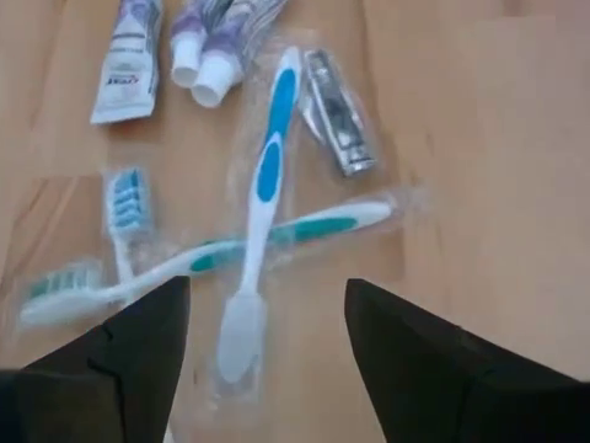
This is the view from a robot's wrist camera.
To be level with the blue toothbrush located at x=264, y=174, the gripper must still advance 7.5 centimetres.
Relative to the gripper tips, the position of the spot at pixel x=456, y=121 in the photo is higher.
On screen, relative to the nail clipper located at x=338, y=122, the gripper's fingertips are lower.
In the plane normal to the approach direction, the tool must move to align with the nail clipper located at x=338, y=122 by 3.6 centimetres to the right and 3.5 centimetres up.
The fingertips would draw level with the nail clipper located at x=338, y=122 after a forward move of 9.5 centimetres.
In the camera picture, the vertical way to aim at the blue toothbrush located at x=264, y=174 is up.
